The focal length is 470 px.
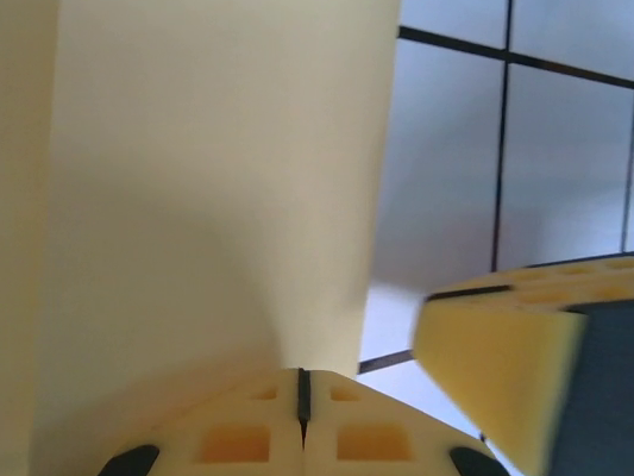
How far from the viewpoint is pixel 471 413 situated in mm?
103

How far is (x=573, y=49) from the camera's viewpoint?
0.614ft

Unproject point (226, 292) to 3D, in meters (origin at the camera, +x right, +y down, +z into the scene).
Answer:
(-0.016, 0.010, 0.084)

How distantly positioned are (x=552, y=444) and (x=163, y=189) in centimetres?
8.4

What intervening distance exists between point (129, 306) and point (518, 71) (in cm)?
15.7

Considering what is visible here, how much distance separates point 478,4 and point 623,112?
0.354 feet

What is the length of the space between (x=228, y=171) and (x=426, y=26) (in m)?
0.09

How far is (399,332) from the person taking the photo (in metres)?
0.15

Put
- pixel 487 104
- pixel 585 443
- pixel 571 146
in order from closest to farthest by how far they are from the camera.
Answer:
1. pixel 585 443
2. pixel 487 104
3. pixel 571 146

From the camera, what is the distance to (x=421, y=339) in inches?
4.60

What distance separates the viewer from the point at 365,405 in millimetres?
76

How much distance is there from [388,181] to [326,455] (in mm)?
93

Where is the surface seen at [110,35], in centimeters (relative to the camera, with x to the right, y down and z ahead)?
(-3.0, -2.9, 6.6)

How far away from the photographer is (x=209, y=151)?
0.254ft

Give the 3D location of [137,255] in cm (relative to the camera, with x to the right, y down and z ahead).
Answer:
(-2.8, 0.3, 7.1)

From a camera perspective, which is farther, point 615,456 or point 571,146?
point 571,146

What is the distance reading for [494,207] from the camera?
0.17m

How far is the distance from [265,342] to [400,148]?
7.6cm

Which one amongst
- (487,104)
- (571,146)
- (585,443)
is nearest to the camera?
(585,443)

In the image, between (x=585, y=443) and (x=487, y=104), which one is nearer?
(x=585, y=443)

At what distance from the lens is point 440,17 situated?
0.14 m

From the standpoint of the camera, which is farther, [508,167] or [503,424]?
[508,167]

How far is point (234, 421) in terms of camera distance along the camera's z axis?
0.234 feet
